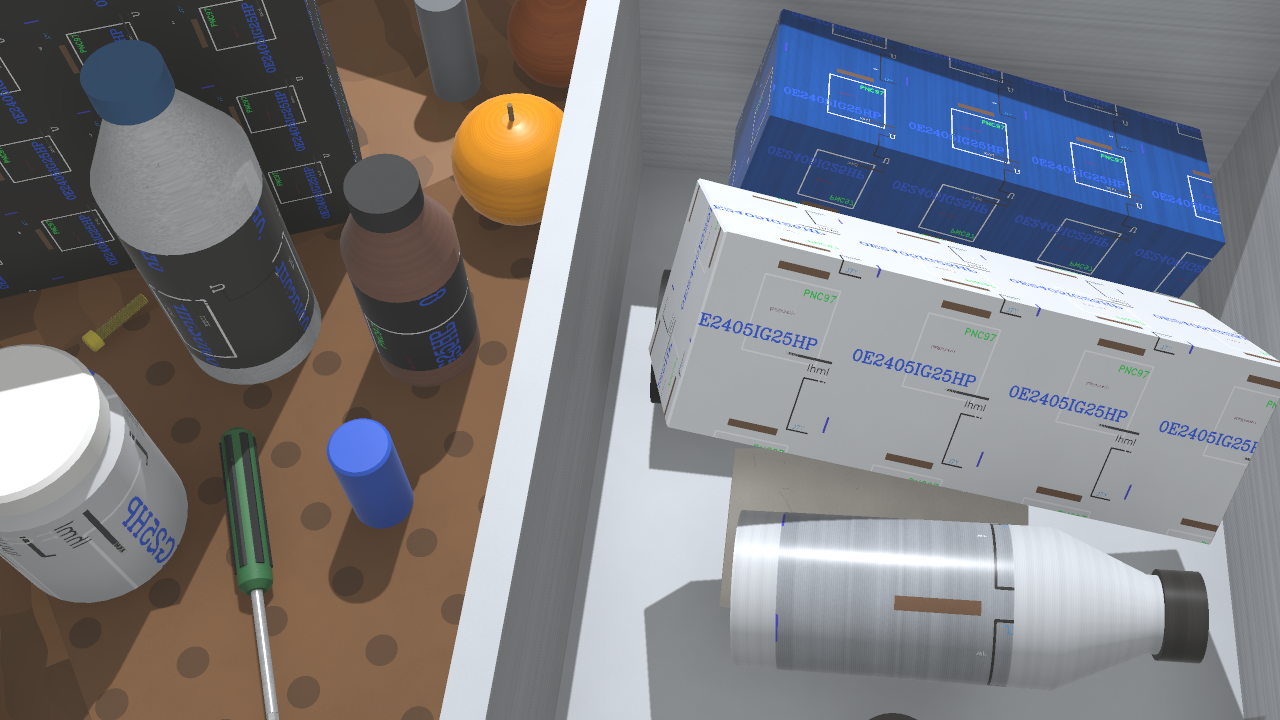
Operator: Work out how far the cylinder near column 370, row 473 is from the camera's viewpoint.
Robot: 52.1 cm.
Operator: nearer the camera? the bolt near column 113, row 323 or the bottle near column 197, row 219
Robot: The bottle.
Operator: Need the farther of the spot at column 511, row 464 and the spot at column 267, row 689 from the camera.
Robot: The spot at column 267, row 689.
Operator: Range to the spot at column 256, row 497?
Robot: 56.3 cm.
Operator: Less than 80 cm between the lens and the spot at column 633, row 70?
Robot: Yes.
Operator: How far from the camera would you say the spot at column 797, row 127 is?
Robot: 50.2 cm.
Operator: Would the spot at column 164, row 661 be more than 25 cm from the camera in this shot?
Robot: Yes.
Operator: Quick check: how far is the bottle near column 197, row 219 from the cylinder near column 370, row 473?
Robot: 12.0 cm.
